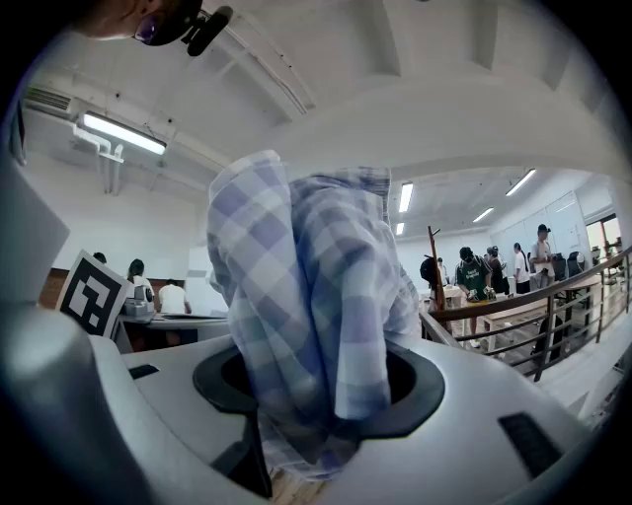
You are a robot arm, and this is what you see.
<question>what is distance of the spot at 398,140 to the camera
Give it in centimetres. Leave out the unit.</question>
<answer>99.1</answer>
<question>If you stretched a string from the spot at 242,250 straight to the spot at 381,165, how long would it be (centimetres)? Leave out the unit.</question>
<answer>133.7</answer>
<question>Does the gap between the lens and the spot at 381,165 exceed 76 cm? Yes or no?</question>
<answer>yes</answer>
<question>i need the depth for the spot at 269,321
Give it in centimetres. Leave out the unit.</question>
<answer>6.9</answer>
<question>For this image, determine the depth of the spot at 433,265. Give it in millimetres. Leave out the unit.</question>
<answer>1078</answer>
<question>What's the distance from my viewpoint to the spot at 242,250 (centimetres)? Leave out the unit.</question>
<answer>7.0</answer>
